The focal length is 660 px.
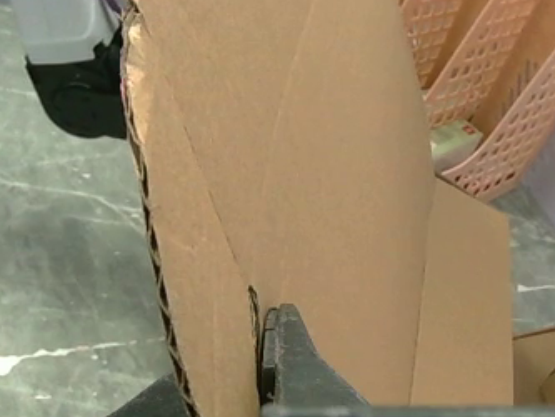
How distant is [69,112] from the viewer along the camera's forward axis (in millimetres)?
479

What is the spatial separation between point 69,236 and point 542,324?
1.469ft

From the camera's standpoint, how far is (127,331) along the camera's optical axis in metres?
0.51

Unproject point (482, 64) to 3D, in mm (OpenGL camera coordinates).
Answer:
(215, 151, -688)

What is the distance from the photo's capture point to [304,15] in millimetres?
169

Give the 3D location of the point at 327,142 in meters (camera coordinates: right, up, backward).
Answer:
(0.013, 0.018, -0.177)

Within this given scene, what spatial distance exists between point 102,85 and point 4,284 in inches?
7.22

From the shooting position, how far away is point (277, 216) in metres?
0.14

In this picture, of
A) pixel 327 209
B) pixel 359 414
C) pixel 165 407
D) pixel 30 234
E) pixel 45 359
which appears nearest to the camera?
pixel 359 414

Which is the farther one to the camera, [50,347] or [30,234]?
[30,234]

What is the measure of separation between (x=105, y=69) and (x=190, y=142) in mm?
378

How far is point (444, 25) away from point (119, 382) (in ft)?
1.72

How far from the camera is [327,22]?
0.620 ft

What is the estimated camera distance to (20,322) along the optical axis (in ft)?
1.63

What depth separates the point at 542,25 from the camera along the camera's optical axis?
674 millimetres

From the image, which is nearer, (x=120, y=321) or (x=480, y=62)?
(x=120, y=321)

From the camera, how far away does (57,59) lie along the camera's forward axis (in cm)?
44.8

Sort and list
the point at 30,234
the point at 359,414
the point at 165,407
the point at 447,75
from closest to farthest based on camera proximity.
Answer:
1. the point at 359,414
2. the point at 165,407
3. the point at 30,234
4. the point at 447,75

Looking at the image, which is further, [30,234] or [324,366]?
[30,234]

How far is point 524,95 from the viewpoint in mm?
594

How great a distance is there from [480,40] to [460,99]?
0.254 ft

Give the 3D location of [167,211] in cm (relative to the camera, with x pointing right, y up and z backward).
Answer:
(-1.4, 0.0, -8.6)

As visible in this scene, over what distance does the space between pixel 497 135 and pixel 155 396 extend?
591 mm
